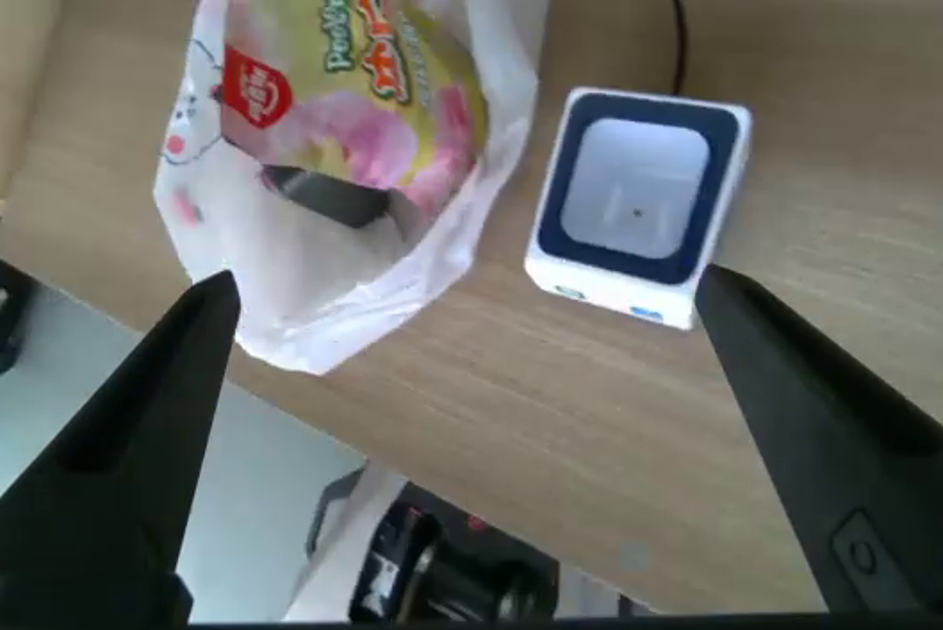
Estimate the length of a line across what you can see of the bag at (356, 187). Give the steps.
True span ≈ 22.6 cm
Opposite edges: (155, 187), (501, 187)
Span in the image = 501 - 155 = 346 px
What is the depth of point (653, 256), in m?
0.293
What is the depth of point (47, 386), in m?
1.696
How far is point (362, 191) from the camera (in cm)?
40.5
